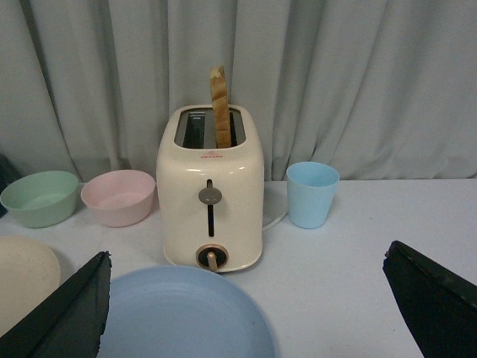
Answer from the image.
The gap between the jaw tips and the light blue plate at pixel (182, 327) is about 0.300 m.
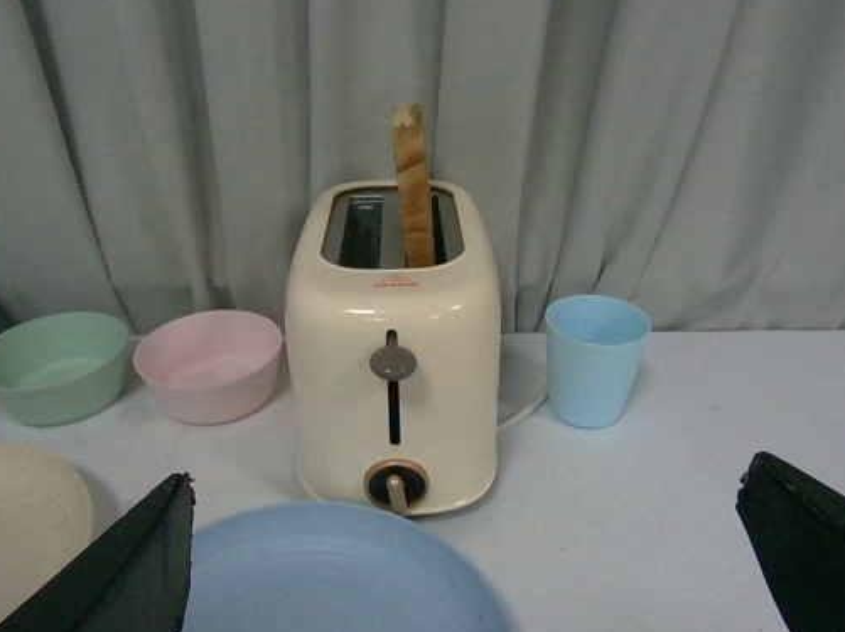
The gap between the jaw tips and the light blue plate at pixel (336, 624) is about 0.299 m.
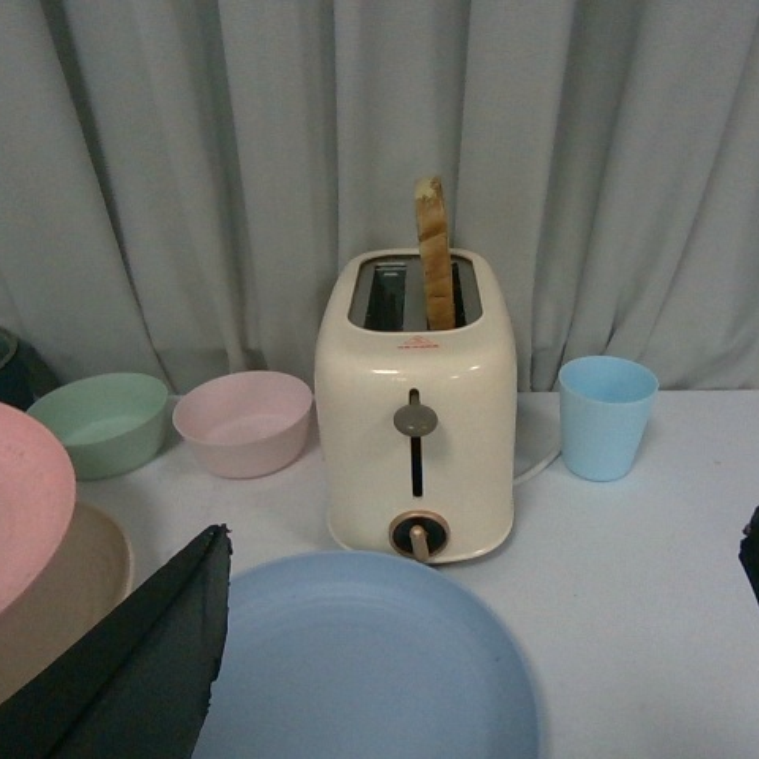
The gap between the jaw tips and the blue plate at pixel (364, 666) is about 0.299 m.
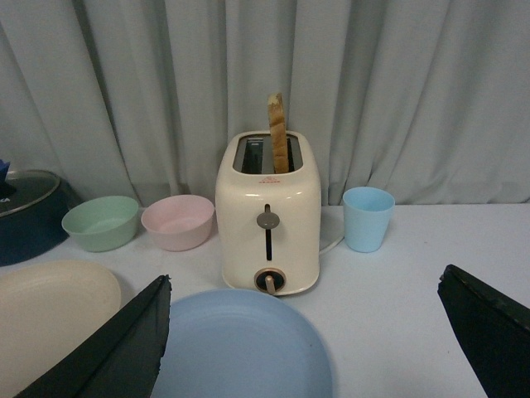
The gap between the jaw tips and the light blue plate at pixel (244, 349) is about 0.299 m.
